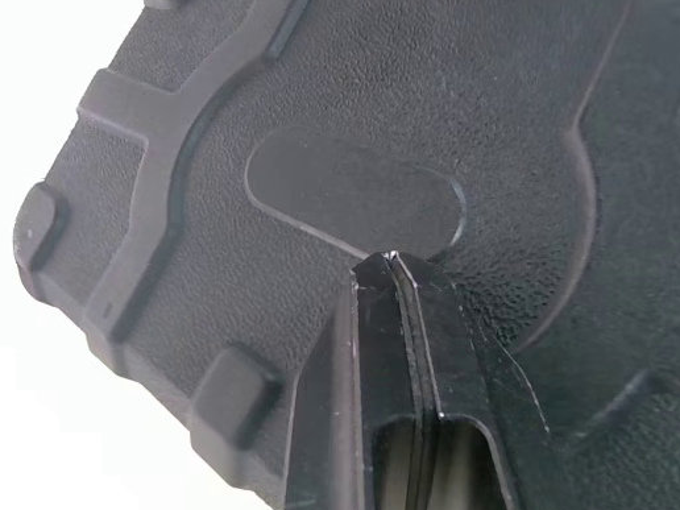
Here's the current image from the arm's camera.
(1) How far does the camera sit from the spot at (257, 422)?
Solution: It's roughly 0.110 meters from the lens.
(2) From the camera's point of view, how much farther is the spot at (139, 177) than the spot at (559, 356)?
Solution: 0.065 meters, approximately.
(3) How far is the spot at (643, 417) from me, looking through this camera?
Solution: Roughly 0.082 meters.
(4) Please report the distance between the lens and the spot at (266, 28).
Solution: Somewhere near 0.146 meters.
